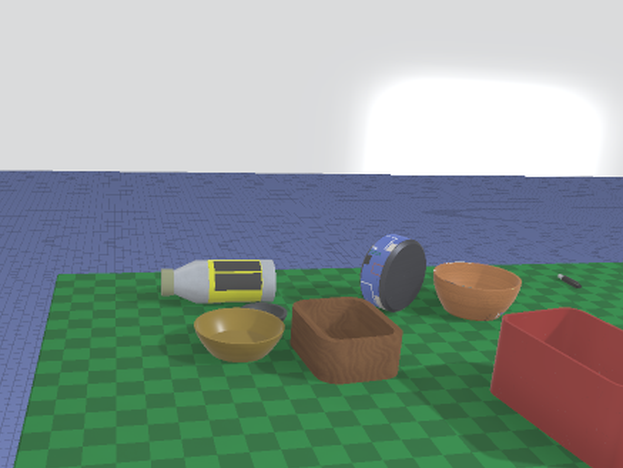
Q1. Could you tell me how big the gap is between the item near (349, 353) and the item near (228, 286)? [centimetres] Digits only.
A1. 8

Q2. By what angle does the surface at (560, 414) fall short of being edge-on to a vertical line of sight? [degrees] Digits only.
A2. 0

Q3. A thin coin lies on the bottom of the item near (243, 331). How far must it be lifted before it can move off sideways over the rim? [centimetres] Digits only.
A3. 2

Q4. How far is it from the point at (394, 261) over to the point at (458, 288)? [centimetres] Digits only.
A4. 8

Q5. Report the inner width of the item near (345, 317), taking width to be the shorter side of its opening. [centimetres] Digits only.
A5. 7

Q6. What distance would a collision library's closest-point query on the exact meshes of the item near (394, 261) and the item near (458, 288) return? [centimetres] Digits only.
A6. 1

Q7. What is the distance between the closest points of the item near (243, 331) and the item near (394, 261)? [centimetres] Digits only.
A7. 13

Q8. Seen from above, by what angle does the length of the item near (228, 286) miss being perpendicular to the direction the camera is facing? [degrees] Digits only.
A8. 14

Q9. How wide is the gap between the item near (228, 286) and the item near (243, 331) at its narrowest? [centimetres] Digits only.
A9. 6

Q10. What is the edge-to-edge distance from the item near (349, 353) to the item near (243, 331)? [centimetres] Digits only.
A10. 1

